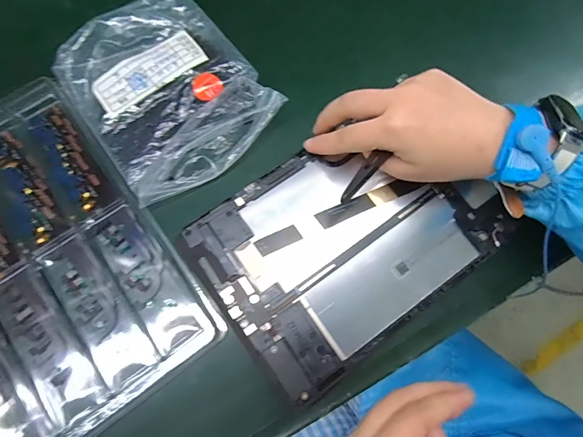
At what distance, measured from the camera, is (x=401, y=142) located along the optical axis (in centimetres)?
23.3

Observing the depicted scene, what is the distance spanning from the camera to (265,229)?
0.891 feet

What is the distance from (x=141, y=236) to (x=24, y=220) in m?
0.097

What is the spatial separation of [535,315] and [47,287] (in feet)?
3.634

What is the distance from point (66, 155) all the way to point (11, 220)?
0.220 ft

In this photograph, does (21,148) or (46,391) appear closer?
(46,391)

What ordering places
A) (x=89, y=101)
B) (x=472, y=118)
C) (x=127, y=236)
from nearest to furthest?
(x=472, y=118) → (x=127, y=236) → (x=89, y=101)

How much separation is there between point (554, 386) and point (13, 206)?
47.98 inches

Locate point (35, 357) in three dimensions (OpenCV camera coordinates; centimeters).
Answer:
(-18.6, 10.1, 26.4)

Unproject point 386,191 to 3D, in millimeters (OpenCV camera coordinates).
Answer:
(73, -21, 281)

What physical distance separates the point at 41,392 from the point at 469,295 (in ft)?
1.074

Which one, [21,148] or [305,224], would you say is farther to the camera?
[21,148]

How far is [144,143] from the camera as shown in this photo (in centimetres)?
30.8

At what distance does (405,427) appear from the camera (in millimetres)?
194

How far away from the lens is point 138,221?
0.961 feet

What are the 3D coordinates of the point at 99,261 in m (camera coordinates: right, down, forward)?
(-0.149, 0.033, 0.282)

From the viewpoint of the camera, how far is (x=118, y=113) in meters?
0.310

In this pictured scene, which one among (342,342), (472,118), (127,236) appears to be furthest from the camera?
(127,236)

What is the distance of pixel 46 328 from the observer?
10.63 inches

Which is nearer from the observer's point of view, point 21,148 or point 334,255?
point 334,255

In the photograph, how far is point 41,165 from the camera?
307 millimetres

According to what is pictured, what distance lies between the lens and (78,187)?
0.301m

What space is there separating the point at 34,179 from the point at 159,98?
12.5cm
